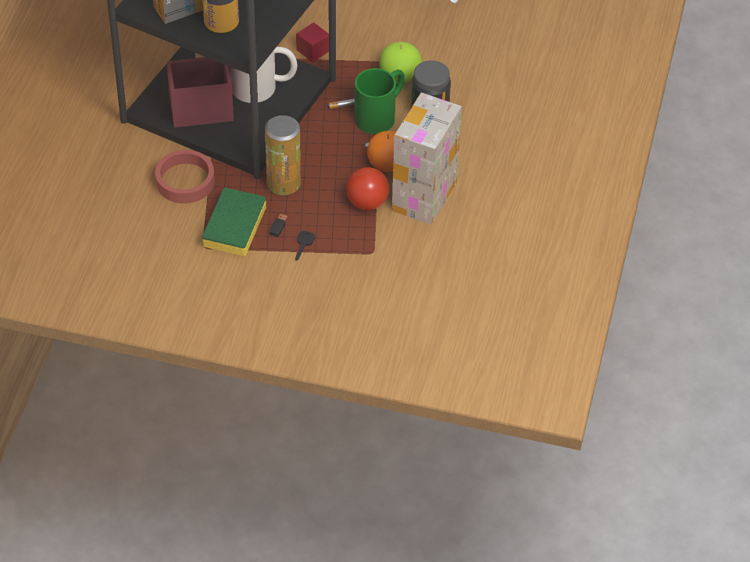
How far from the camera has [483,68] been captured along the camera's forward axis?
11.831 feet

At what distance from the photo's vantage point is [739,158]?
14.883 ft

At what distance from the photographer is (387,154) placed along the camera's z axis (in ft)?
11.19

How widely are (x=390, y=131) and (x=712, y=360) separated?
1063 mm

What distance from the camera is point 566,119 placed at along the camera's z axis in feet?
11.60

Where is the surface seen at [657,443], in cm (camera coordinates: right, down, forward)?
(52.8, 30.4, 407.8)

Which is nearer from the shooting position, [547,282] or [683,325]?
[547,282]

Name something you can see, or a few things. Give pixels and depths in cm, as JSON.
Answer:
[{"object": "cube", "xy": [312, 42], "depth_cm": 358.1}]

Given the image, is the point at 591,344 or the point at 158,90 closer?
the point at 591,344

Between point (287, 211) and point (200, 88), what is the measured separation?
241mm

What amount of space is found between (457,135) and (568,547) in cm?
94.1

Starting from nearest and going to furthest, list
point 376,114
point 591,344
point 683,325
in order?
1. point 591,344
2. point 376,114
3. point 683,325

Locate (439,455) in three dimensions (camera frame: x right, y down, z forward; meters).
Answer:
(0.120, 0.324, 4.054)

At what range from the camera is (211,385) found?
4148mm

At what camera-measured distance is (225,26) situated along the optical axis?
3291 mm

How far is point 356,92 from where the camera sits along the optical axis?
3.46 m

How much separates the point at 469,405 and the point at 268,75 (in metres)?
0.68

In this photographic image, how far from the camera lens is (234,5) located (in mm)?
3271
